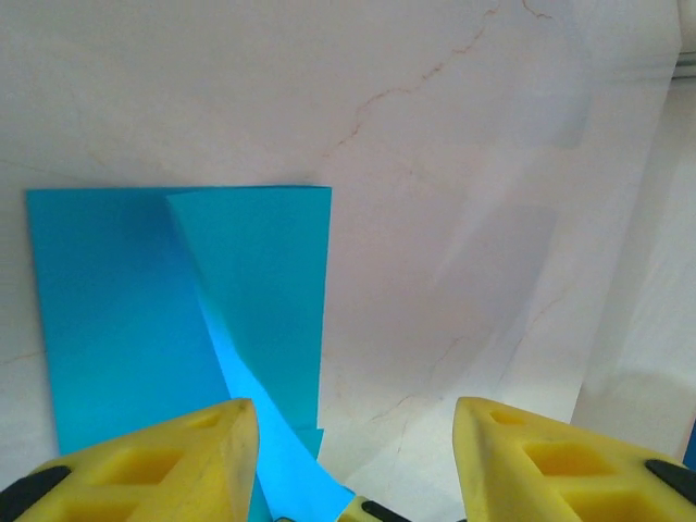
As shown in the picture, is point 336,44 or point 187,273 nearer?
point 187,273

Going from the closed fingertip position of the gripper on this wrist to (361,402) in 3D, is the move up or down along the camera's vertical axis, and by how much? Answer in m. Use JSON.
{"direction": "down", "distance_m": 0.038}

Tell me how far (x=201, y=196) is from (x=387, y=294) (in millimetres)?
111

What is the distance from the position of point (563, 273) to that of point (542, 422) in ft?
1.28

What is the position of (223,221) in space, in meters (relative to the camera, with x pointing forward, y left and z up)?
(0.140, 0.041, 0.013)

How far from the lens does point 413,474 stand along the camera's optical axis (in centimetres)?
28.1

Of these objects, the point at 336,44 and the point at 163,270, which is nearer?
the point at 163,270

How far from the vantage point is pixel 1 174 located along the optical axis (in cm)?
9.7

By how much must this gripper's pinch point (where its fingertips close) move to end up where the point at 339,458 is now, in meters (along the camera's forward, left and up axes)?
(0.123, 0.006, -0.066)

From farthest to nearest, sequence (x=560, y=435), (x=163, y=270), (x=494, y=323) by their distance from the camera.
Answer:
(x=494, y=323), (x=163, y=270), (x=560, y=435)

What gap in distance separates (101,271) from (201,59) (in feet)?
0.22

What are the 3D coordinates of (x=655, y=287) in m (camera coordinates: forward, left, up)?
(0.614, -0.445, -0.040)

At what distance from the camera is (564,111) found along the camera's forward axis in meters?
0.33

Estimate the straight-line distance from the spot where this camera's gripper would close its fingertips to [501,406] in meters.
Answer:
0.03

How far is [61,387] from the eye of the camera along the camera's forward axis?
0.12 m

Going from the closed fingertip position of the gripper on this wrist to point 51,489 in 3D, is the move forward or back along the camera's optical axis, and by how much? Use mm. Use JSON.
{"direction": "back", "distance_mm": 34}

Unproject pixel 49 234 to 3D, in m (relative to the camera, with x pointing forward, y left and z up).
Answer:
(0.106, 0.075, 0.007)

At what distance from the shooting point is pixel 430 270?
239 mm

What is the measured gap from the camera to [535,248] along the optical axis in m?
0.35

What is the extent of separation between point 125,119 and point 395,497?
26.0cm

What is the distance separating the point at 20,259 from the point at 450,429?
0.28 meters

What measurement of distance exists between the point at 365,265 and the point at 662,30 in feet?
1.76

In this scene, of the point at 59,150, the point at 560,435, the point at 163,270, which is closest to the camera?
the point at 560,435

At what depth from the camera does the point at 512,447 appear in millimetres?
68

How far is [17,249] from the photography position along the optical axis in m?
0.10

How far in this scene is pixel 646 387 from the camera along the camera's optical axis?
601mm

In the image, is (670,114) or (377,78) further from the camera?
(670,114)
